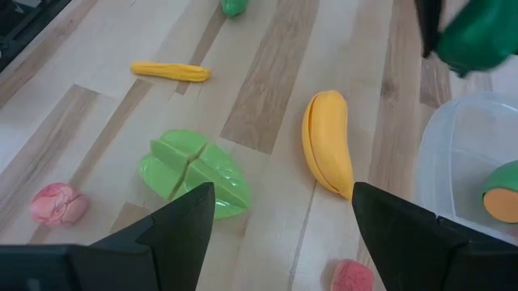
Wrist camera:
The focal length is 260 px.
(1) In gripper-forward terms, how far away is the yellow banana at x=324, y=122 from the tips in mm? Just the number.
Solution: 108
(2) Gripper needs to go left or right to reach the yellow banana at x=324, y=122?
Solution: right
